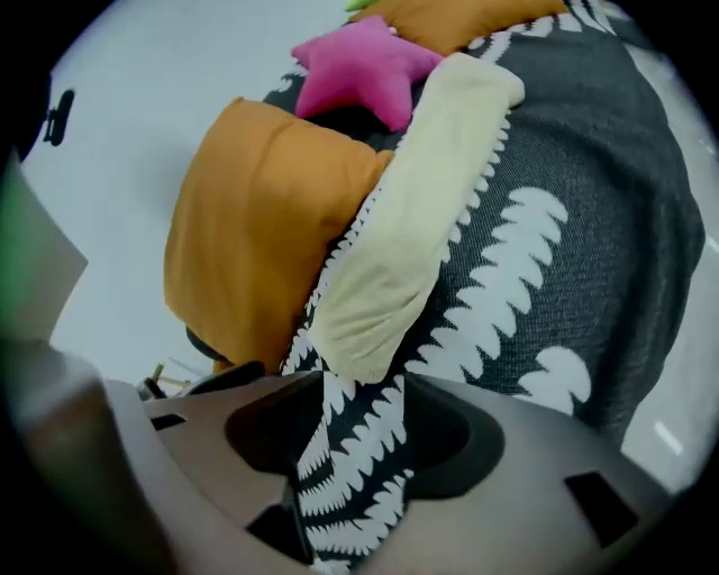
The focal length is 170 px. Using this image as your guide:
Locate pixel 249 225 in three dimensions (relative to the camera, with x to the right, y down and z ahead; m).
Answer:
(-0.161, -0.090, 0.209)

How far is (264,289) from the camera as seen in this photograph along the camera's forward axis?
24.8 centimetres

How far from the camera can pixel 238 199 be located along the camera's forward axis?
0.646 ft

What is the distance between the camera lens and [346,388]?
167mm

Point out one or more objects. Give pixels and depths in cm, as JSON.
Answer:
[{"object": "shorts", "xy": [415, 237], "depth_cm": 13.4}]

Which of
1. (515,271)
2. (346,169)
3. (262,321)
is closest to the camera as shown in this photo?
(515,271)

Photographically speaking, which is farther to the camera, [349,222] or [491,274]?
[349,222]

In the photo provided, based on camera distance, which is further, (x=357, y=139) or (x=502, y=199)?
(x=357, y=139)

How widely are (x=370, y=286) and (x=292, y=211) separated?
6.28 inches

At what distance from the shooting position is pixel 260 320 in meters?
0.266

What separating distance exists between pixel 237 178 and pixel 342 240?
0.186 meters

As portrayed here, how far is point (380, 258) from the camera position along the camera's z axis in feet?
0.462

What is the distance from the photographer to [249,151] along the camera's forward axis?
7.13 inches

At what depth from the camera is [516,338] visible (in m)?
0.084

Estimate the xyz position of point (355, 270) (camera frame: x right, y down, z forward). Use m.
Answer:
(-0.006, -0.015, 0.147)

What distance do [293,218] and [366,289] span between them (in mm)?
154

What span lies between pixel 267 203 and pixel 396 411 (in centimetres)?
28.2

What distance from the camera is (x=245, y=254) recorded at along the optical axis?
223 mm
